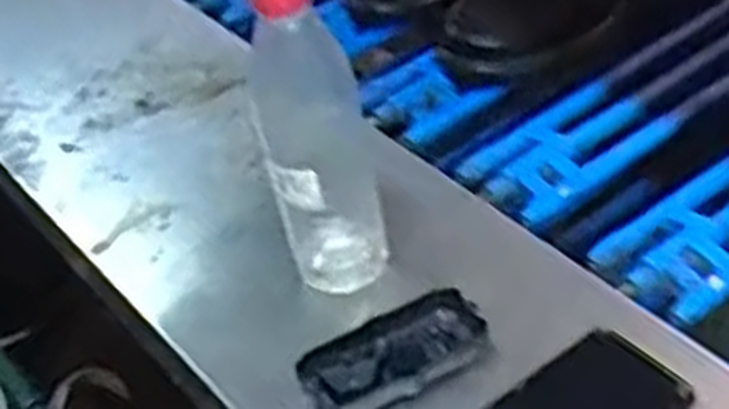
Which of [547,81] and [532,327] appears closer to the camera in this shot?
[532,327]

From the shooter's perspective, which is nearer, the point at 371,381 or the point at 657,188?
the point at 371,381

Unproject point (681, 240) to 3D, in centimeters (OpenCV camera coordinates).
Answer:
(21.7, 2.5, 82.2)

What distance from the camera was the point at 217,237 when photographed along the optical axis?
861 mm

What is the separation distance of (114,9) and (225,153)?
1.696ft

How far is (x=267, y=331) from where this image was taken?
0.768 metres

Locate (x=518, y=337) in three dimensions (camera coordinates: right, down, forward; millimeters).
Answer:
(92, 79, 712)

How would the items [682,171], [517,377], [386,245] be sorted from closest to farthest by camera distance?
[517,377], [386,245], [682,171]

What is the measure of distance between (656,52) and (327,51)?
393 mm

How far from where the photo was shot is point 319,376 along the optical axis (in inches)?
27.53

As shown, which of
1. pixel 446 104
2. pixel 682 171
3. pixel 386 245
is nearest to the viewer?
pixel 386 245

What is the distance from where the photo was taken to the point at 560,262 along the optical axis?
0.756 metres

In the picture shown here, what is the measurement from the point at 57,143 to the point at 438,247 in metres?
0.369

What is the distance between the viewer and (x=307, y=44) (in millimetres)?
700

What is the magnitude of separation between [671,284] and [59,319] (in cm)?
93.7

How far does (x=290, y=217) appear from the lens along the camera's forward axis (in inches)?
30.91

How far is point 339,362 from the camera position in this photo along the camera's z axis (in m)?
0.704

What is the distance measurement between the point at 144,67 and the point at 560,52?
1.176 ft

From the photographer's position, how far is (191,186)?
0.907 metres

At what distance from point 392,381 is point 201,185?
0.936ft

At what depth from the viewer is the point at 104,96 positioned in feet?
3.353

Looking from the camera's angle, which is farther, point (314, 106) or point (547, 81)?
point (547, 81)

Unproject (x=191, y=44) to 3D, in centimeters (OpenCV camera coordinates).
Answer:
(-16.4, -15.2, 115.4)
